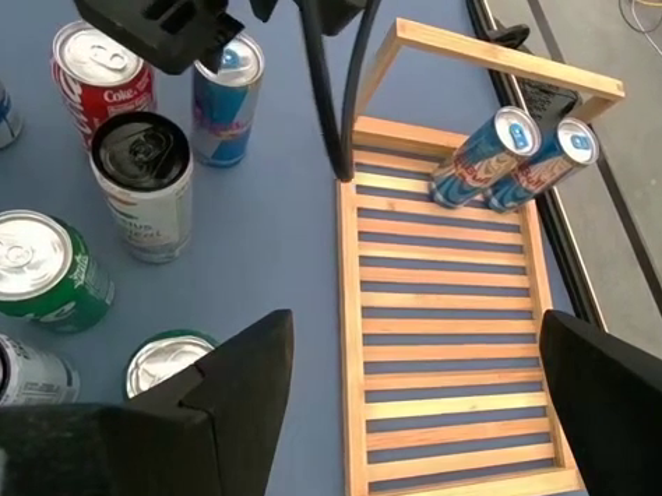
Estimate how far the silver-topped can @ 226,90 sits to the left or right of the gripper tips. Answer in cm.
left by 13 cm

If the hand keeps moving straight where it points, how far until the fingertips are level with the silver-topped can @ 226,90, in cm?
26 cm

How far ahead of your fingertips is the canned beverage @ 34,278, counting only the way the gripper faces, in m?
0.14 m

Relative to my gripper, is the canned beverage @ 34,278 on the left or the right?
left

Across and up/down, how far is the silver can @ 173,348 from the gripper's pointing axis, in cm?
left by 14 cm, then down by 9 cm

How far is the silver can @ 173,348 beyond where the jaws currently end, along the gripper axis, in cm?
14 cm

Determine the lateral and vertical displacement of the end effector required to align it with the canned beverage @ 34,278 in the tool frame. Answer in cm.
left by 21 cm, then down by 5 cm

